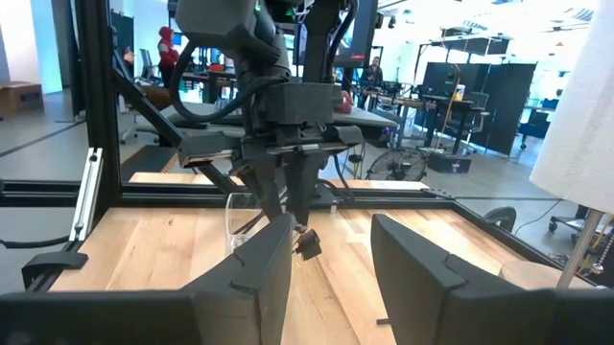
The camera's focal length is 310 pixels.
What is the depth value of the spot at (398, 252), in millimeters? 82 mm.
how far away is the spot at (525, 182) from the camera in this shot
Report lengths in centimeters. Maybe 427.0 cm.
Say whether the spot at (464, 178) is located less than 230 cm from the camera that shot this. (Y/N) N
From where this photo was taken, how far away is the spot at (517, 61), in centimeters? That's 461.9 cm.
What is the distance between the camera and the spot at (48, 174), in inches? I'd say 103.8 in.
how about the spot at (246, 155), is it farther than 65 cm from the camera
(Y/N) N
